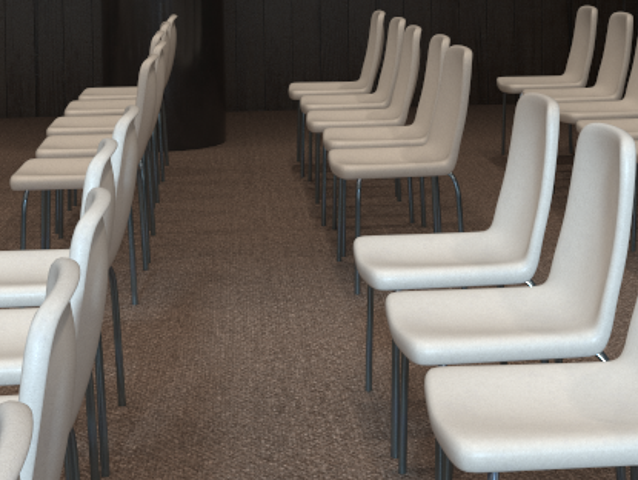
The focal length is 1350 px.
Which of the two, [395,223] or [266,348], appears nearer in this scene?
[266,348]

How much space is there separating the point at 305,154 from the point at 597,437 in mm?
5877

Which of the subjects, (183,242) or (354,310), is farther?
(183,242)

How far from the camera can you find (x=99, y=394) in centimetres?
356

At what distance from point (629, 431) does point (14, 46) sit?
8.15 meters

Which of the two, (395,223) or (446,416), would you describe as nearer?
(446,416)

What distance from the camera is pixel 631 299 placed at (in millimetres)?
5088

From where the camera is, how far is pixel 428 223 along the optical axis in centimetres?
636

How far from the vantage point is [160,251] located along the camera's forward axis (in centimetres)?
592

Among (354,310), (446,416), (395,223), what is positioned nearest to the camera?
(446,416)

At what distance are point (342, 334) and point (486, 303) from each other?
1408mm

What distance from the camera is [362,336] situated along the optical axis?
471 cm

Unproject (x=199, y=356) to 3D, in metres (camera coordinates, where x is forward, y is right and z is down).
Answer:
(4.53, -0.39, 0.36)

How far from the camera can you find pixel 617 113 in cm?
646

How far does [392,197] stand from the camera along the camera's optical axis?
22.8ft

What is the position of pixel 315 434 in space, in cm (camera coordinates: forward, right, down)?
(385, -1, 51)

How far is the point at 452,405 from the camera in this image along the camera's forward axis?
2701mm

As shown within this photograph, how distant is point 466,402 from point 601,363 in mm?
340

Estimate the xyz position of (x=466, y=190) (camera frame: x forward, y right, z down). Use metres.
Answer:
(7.13, 0.77, -0.26)

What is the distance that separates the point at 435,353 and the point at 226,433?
1026mm

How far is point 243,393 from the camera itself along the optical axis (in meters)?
4.19

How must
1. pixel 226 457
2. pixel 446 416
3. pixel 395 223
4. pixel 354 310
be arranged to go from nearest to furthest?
1. pixel 446 416
2. pixel 226 457
3. pixel 354 310
4. pixel 395 223

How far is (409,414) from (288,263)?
1.77 m
